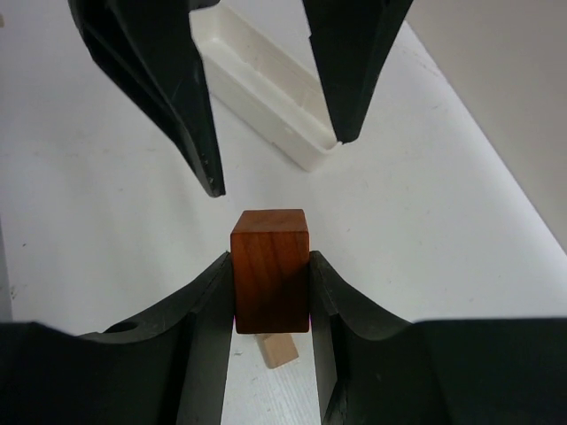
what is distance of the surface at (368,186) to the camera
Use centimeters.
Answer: 48.7
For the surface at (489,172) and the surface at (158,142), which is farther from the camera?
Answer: surface at (489,172)
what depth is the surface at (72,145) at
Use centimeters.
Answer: 40.3
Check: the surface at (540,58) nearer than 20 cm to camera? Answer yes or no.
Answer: no
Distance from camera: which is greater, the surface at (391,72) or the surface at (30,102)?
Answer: surface at (391,72)
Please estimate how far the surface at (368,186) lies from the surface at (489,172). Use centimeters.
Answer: 23.0
